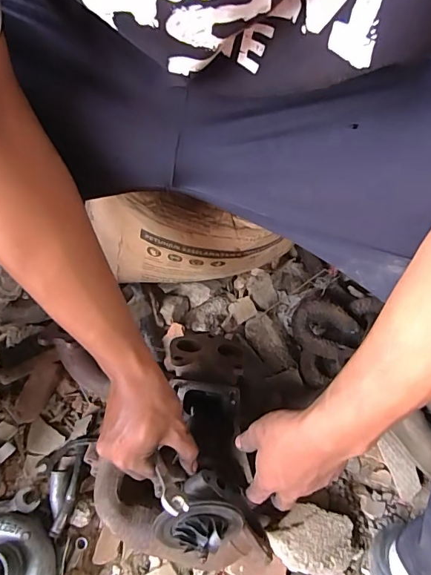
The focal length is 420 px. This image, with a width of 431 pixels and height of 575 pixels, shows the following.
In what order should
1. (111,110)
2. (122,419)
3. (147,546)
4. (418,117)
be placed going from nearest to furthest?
(418,117), (111,110), (122,419), (147,546)

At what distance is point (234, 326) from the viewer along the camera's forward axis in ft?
2.162

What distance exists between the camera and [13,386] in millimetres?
604

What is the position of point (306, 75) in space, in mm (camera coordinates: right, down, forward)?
(54, -126, 260)

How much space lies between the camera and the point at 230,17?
22.3 centimetres

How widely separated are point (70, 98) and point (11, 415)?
463mm

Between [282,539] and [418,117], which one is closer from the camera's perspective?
[418,117]

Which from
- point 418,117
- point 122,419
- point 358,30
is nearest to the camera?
point 358,30

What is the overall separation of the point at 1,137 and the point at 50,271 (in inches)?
3.89

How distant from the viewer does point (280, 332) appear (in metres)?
0.641

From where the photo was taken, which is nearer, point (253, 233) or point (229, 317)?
point (253, 233)

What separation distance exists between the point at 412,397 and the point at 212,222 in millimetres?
308

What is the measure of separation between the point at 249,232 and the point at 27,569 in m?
0.482

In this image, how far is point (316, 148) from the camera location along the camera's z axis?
1.078 ft

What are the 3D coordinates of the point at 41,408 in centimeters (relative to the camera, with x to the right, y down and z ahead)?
(-25.4, 17.6, 59.2)

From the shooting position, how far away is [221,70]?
0.994 feet

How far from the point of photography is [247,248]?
21.01 inches

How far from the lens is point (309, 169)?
1.093 ft

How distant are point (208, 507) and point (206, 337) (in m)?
0.232

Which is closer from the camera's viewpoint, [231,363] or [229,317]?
[231,363]

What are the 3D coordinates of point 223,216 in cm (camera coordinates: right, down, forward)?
(0.9, -8.6, 52.0)

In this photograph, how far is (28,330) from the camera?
24.34 inches

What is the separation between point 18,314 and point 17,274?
365 mm
